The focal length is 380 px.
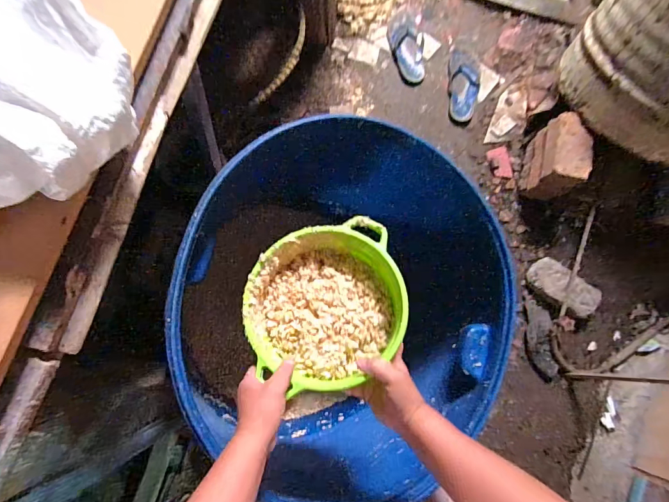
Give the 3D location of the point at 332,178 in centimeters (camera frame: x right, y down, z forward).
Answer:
(-0.6, -15.0, 81.7)

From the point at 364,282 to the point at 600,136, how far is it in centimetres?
98.6

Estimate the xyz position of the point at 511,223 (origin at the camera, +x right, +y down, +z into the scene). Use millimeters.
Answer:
(587, -89, 1319)

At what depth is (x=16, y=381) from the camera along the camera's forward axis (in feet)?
1.275

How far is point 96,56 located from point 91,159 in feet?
0.341

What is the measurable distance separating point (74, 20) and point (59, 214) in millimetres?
183

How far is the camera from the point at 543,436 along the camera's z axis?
46.86 inches

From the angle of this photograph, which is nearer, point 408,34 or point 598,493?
point 598,493

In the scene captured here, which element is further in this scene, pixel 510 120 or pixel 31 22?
pixel 510 120

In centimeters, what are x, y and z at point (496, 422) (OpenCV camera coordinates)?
(48.8, 52.2, 116.8)

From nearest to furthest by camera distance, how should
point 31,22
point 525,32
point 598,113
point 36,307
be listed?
point 31,22, point 36,307, point 598,113, point 525,32

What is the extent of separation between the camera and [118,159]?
43.1 cm

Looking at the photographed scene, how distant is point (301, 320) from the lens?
1.709ft

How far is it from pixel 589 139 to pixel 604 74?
163mm

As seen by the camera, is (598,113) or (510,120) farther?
(510,120)

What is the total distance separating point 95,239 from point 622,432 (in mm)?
1535

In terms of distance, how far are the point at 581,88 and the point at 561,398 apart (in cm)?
92.7

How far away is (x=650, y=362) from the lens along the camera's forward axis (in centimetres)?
123.2

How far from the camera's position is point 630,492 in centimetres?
116.3

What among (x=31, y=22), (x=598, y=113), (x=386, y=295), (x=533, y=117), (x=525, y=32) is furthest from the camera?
(x=525, y=32)

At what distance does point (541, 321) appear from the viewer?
48.30 inches

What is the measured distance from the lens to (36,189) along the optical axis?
368 mm

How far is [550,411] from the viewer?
1.206m
